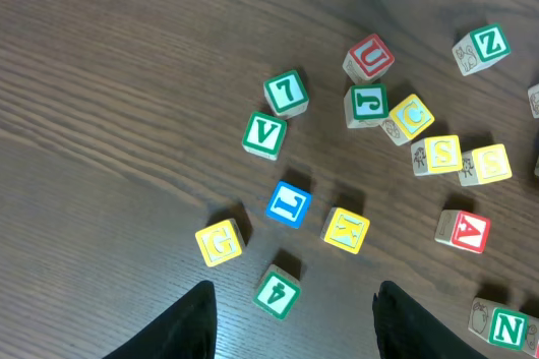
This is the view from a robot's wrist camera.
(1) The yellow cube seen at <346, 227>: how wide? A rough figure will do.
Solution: 3 centimeters
